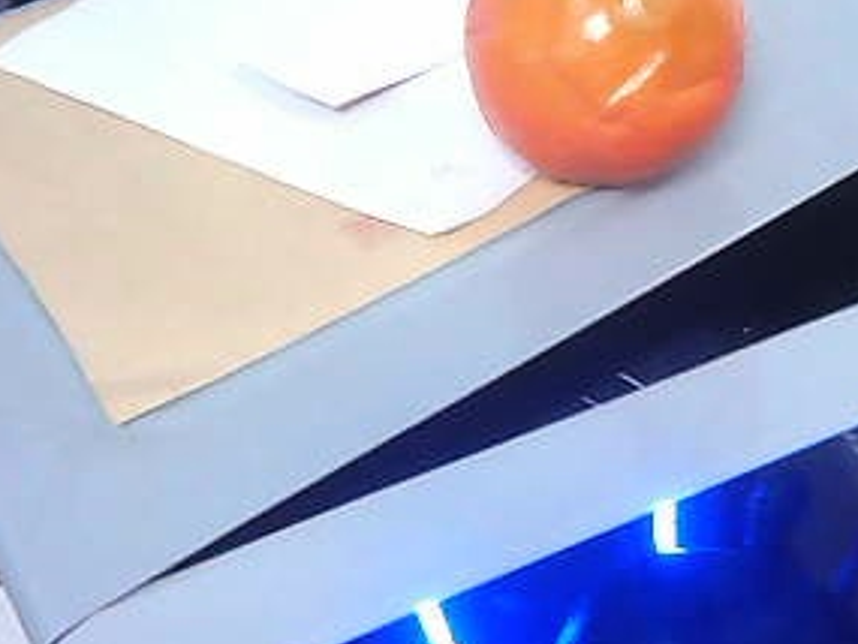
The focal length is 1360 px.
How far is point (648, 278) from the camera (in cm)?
35.4
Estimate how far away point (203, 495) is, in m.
0.310
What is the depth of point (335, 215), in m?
0.383
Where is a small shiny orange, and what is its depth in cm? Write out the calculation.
Position in the image: (603, 19)
Edges: (468, 39), (742, 39)
Span in the image = 742 − 468 = 274 px
Actual span ≈ 7.3 cm
Distance from the camera = focal length × actual span ÷ span in the image = 1360 × 7.3 ÷ 274 = 36.2 cm
